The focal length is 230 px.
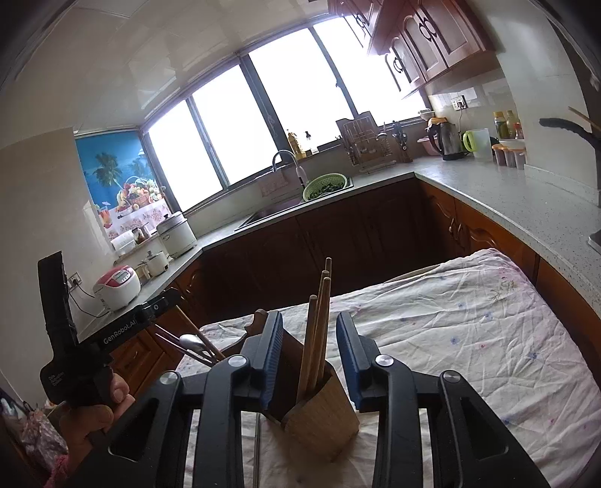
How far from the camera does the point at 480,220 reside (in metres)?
0.529

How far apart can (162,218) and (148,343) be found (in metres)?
1.516

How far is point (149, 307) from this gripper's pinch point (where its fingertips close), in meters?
0.145

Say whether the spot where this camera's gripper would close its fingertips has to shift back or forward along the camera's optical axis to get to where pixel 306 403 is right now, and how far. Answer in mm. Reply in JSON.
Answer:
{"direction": "forward", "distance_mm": 28}

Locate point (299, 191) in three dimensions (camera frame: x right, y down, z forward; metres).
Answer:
(-0.047, -0.513, 1.747)

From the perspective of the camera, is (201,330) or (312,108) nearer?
(201,330)

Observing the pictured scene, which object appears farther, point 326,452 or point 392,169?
point 392,169

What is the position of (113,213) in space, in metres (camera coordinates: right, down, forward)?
(-1.615, -0.377, 1.418)

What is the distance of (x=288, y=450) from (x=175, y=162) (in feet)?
8.342

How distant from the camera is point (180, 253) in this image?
5.162ft

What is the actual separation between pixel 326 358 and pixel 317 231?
39.98 inches

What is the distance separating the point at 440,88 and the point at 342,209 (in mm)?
1243

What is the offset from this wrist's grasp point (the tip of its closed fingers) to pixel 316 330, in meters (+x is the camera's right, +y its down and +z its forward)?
(0.006, 0.013, 0.022)

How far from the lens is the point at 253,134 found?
71.25 inches

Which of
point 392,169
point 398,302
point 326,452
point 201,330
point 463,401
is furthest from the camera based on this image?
point 392,169

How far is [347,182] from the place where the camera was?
4.500 ft

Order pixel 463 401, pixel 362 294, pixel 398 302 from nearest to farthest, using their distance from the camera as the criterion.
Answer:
pixel 463 401
pixel 398 302
pixel 362 294

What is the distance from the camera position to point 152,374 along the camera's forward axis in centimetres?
85.3

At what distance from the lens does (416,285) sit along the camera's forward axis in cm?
41.4

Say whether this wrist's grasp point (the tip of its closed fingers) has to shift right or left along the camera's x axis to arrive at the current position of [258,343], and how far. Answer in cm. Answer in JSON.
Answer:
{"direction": "left", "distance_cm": 2.1}

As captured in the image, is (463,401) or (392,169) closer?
(463,401)

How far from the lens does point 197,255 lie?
142.2 centimetres

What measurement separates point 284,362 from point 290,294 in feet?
4.419

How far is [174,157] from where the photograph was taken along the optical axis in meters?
1.964

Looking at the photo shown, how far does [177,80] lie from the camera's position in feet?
4.598

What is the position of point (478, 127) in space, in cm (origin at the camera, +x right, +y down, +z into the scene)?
(102.8, -77.9, 92.0)

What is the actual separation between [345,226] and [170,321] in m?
1.112
